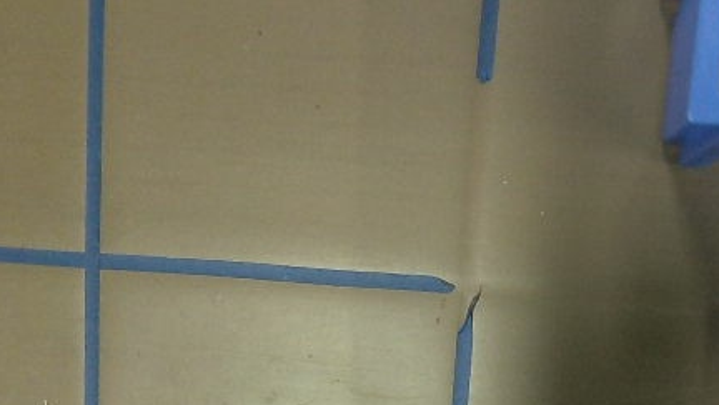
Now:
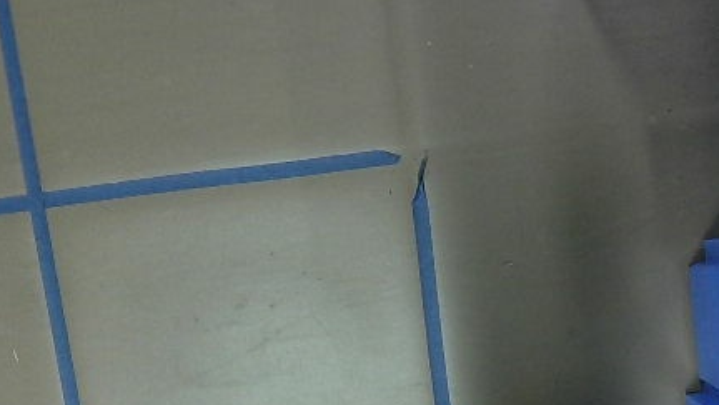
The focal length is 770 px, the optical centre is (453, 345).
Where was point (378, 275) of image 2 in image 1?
[411, 398]
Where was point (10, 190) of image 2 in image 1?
[70, 245]
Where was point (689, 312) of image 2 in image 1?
out of view
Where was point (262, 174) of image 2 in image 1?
[316, 278]
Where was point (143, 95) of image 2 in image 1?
[215, 181]
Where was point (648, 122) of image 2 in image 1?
[712, 300]
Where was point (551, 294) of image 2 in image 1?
out of view
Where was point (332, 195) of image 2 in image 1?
[380, 312]
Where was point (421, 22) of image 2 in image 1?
[502, 160]
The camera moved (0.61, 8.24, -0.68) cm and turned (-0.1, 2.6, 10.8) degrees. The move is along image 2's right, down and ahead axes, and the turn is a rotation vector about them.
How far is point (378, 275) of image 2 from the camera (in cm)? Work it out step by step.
In image 1: (411, 398)
Lens distortion: small
Corrected for the turn = (411, 398) rotated by (0.1, -2.6, -10.8) degrees = (387, 407)
Shift in y = 407 - 275 = 132 px
Pixels from centre = 407 - 345 = 62 px
Depth = (focal length × move down - pixels from centre × move ahead) / shift = (770 × 8.24 - 62 × (-0.68)) / 132 = (6344.8 - (-42.16)) / 132 = 6386.96 / 132 = 48.4 cm
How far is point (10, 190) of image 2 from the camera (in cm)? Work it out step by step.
In image 1: (70, 245)
Lens distortion: small
Corrected for the turn = (70, 245) rotated by (0.1, -2.6, -10.8) degrees = (13, 320)
Shift in y = 320 - 190 = 130 px
Pixels from centre = 320 - 345 = -25 px
Depth = (focal length × move down - pixels from centre × move ahead) / shift = (770 × 8.24 - (-25) × (-0.68)) / 130 = (6344.8 - 17) / 130 = 6327.8 / 130 = 48.7 cm
